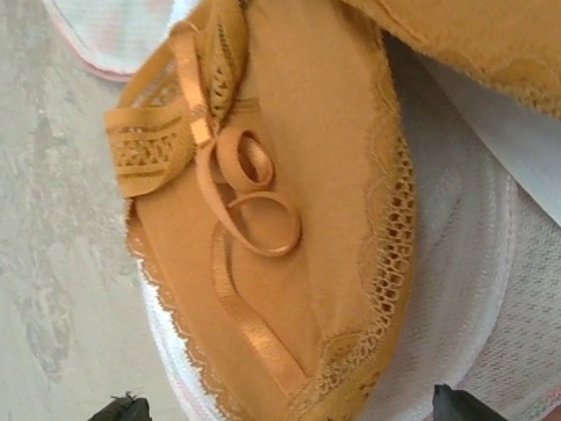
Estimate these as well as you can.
Find the distance between the point at column 276, row 124 and the camera. A rough figure will do. Reply in plain English. Answer: The depth at the point at column 276, row 124 is 158 millimetres.
Is the point at column 473, row 90 located more distant from the camera compared to the point at column 42, row 355? True or false? Answer: False
What distance separates the point at column 237, row 49 from the camera? A rough figure will do. Reply in plain English. Answer: The range from the camera to the point at column 237, row 49 is 165 millimetres.
Seen from the camera, which is farther off, the point at column 387, row 75 or the point at column 322, row 219? Reply in plain English. Answer: Of the point at column 387, row 75 and the point at column 322, row 219, the more remote from the camera is the point at column 322, row 219.
